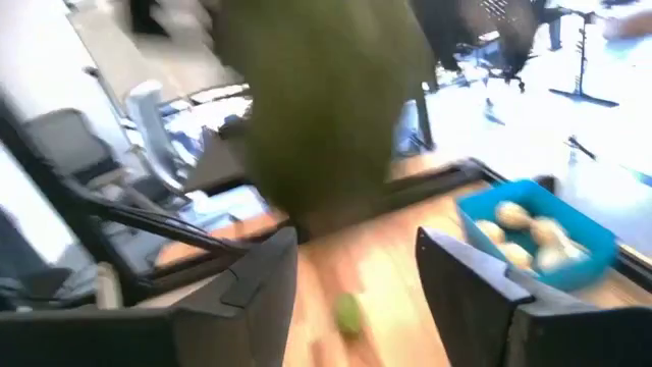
more distant of the blue basket at (602,245) / the surface at (510,200)	the surface at (510,200)
the surface at (290,247) depth	0.3 ft
the surface at (166,160) depth value	6.6 ft
farther object (the surface at (112,107) | the surface at (491,346))	the surface at (112,107)
d(the blue basket at (602,245), the surface at (166,160))	6.9 ft
the surface at (57,66) camera range	9.2 ft
